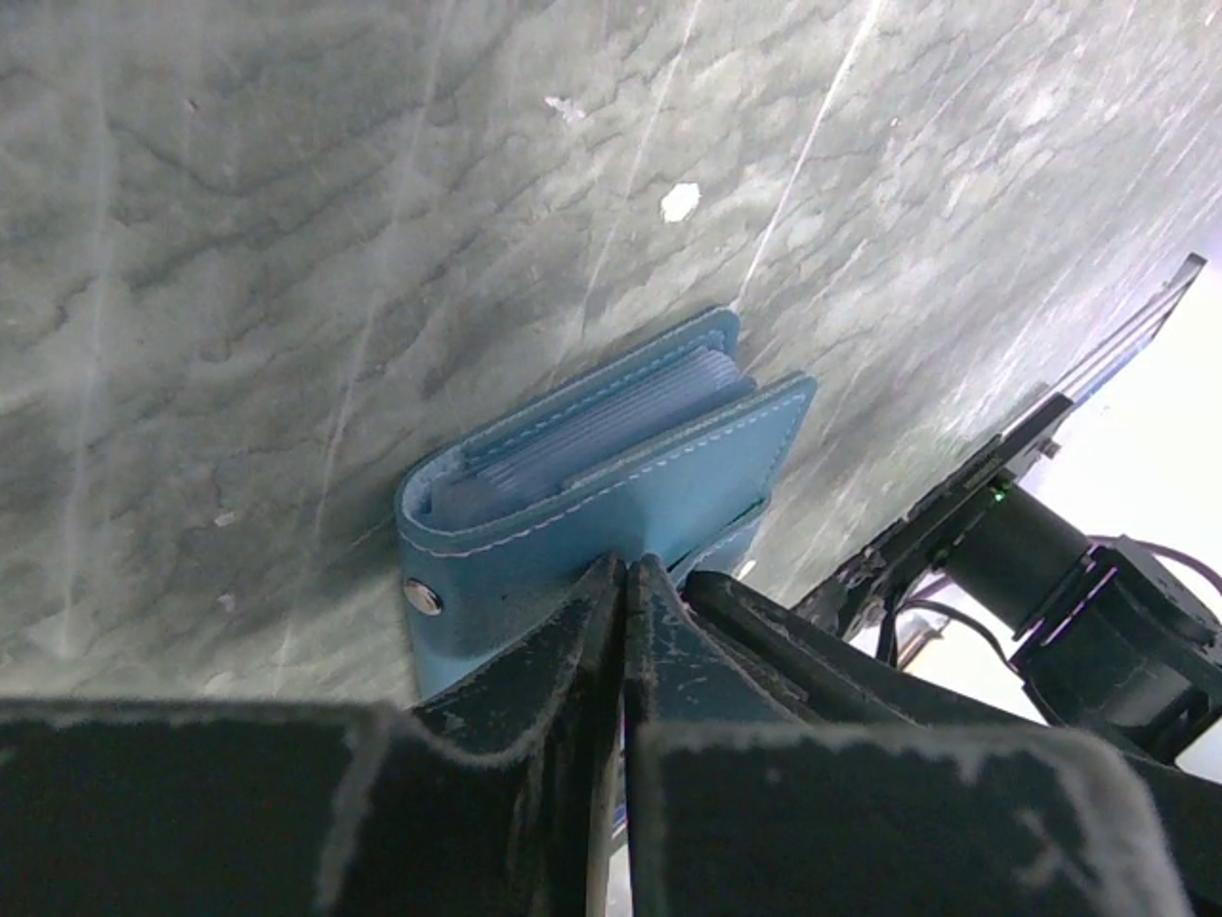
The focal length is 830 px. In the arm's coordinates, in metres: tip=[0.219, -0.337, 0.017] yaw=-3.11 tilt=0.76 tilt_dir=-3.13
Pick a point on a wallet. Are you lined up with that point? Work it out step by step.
Wallet: at (629, 467)
Going straight down, the gripper lands at: (566, 505)
Error right in the image ≈ 0.001 m
Error up in the image ≈ 0.028 m
Image right, in the arm's axes = (cos(yaw), sin(yaw)) = (cos(-3.11), sin(-3.11)) = (-1.000, -0.032)
Image up, in the arm's axes = (-sin(yaw), cos(yaw)) = (0.032, -1.000)
Move = error right × image right + error up × image up = 0.001 × (-1.000, -0.032) + 0.028 × (0.032, -1.000) = (0.000, -0.028) m
Goal = tip + move = (0.219, -0.337) + (0.000, -0.028) = (0.219, -0.365) m
Length of the move = √(0.000² + (-0.028)²) = 0.028 m
Lined up (within 0.02 m)? 0.028 ≥ 0.02, so no
